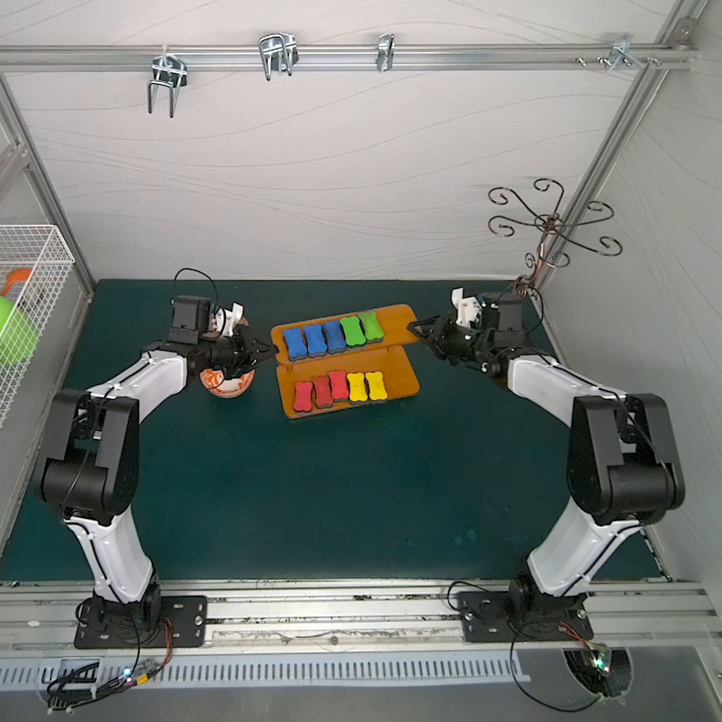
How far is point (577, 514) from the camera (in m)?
0.56
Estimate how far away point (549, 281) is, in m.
1.24
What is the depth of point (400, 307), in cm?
97.8
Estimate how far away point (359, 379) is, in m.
1.02
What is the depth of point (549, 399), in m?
0.62
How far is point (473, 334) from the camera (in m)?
0.84
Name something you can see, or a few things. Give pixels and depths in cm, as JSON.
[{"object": "metal jewelry stand", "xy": [552, 231], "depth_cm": 89.4}, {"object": "aluminium crossbar", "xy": [632, 60], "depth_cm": 75.2}, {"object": "orange item in basket", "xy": [13, 276], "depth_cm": 78.8}, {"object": "aluminium base rail", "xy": [242, 622], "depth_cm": 76.7}]
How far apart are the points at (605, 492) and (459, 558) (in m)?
0.42
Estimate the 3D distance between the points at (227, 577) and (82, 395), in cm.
47.5
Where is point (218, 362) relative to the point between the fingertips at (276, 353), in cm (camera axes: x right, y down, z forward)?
-9.6, 0.9, -9.8
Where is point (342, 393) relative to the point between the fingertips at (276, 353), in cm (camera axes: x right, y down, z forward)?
13.5, 8.8, 6.7
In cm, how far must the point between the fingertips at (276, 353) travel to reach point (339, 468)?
25.4
